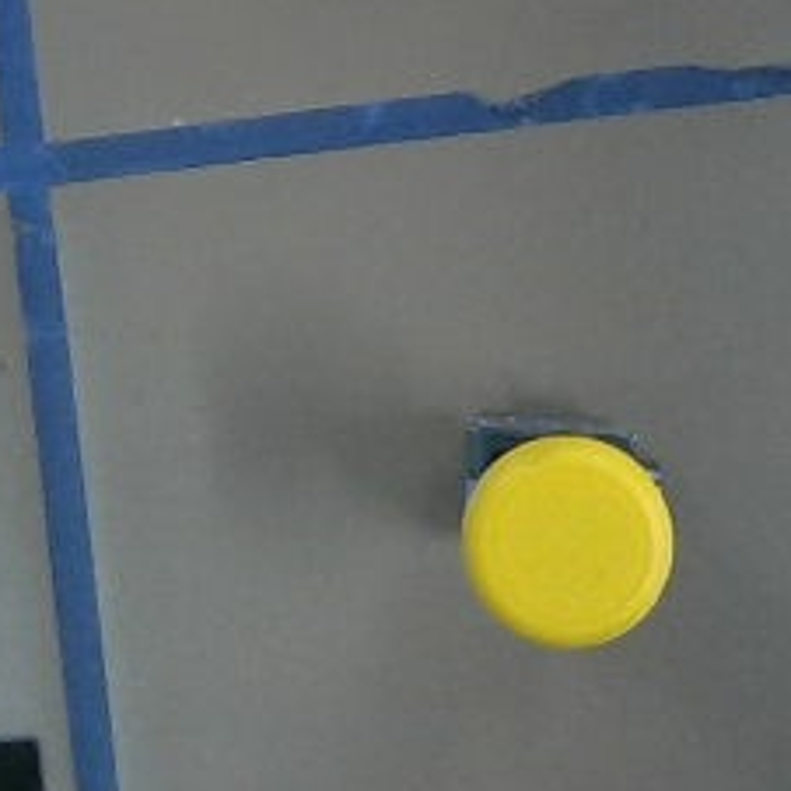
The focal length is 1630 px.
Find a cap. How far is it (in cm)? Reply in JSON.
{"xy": [568, 530], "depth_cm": 29.7}
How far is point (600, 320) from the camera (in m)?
0.373
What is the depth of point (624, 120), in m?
0.374
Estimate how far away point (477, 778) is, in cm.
37.1
